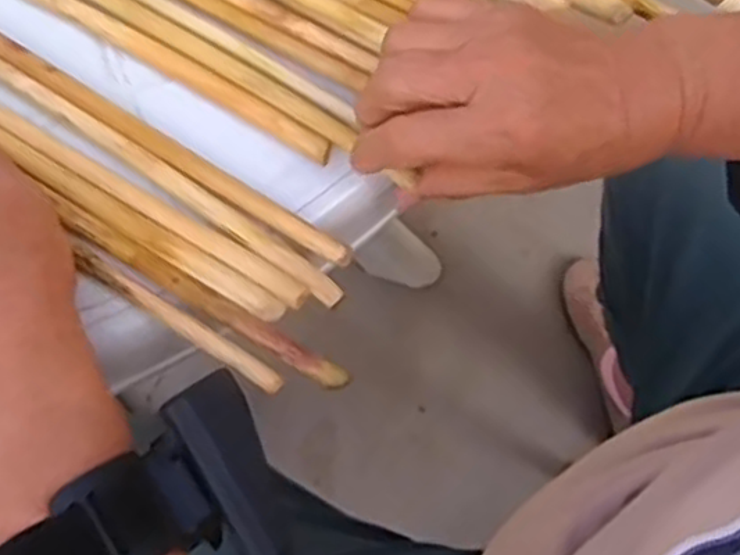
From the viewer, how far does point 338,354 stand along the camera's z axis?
1.03 metres

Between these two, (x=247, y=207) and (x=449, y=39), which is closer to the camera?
(x=449, y=39)

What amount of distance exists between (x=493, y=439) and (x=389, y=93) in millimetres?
774

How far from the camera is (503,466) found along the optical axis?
1030 millimetres

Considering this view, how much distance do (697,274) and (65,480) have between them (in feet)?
1.41

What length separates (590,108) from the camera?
325 mm

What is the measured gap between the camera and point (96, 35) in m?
0.39

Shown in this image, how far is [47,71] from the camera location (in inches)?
14.67

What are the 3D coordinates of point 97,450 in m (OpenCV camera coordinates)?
(-0.093, 0.057, 0.298)

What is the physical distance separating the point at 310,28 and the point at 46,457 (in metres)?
0.21

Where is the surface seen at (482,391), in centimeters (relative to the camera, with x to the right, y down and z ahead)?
(13.2, 13.1, 105.8)

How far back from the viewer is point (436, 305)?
3.523ft

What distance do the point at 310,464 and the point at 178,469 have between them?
74.0 centimetres

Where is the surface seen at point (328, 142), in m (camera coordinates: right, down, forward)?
(-0.019, -0.060, 0.370)

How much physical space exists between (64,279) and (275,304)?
8.3 cm

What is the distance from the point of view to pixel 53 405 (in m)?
0.29

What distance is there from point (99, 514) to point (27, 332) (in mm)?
66

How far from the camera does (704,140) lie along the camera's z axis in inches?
13.26

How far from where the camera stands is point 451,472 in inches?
40.41
